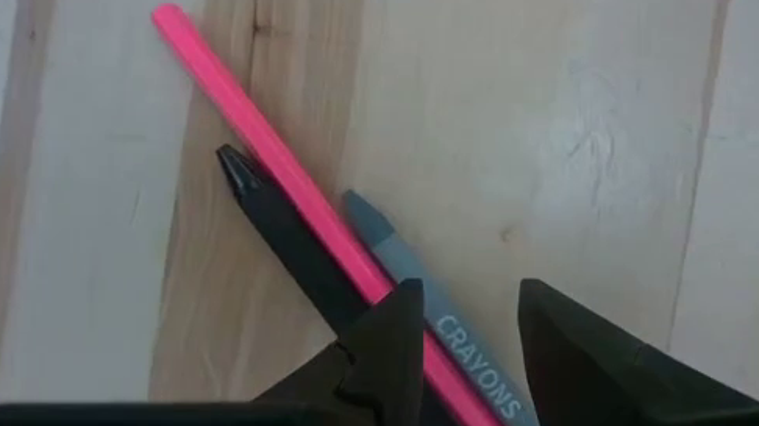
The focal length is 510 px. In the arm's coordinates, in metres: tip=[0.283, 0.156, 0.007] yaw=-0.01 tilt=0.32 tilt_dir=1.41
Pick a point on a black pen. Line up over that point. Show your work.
Black pen: at (275, 225)
Where the gripper would land: (460, 281)
Gap right in the image ≈ -0.046 m
Gap up in the image ≈ 0.016 m
Image right, in the arm's axes = (cos(yaw), sin(yaw)) = (cos(-0.01), sin(-0.01)) = (1.000, -0.010)
Image up, in the arm's axes = (-sin(yaw), cos(yaw)) = (0.010, 1.000)
Move = gap right × image right + gap up × image up = -0.046 × (1.000, -0.010) + 0.016 × (0.010, 1.000) = (-0.046, 0.016) m
New position = tip + move = (0.283, 0.156) + (-0.046, 0.016) = (0.237, 0.172) m
Distance to move = √((-0.046)² + 0.016²) = 0.049 m
Lined up to begin with (within 0.02 m)? 0.049 ≥ 0.02, so no
